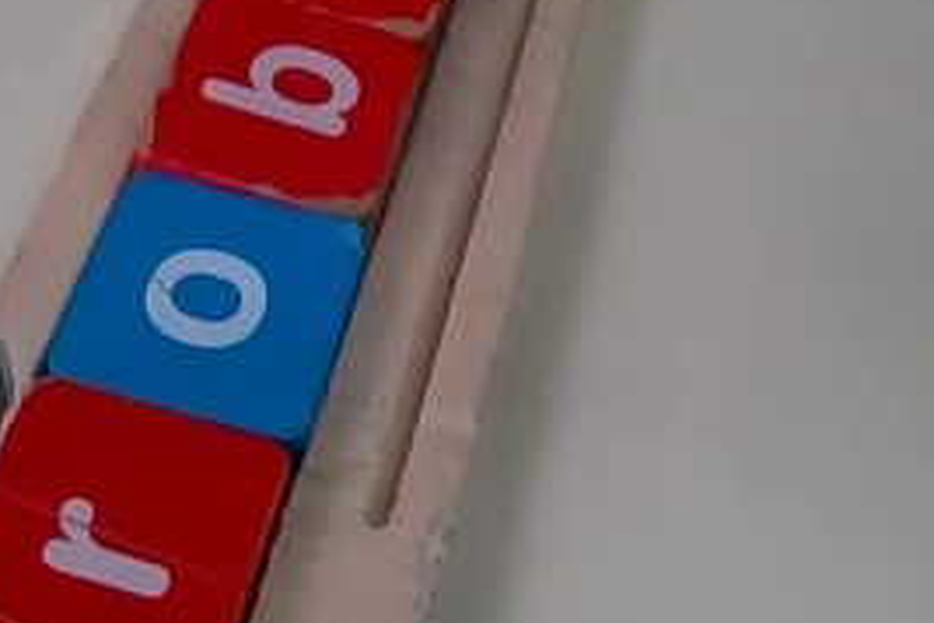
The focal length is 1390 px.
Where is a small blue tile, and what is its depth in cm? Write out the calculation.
Location: (211, 299)
Opposite edges: (87, 265), (339, 337)
Size in pixels = sqrt((339 - 87)**2 + (337 - 265)**2) = 262 px
True size ~ 3.0 cm
Distance from the camera = focal length * true size / size in pixels = 1390 * 3.0 / 262 = 15.9 cm
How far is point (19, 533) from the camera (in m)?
0.14
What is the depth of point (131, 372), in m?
0.15
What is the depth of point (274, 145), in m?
0.17
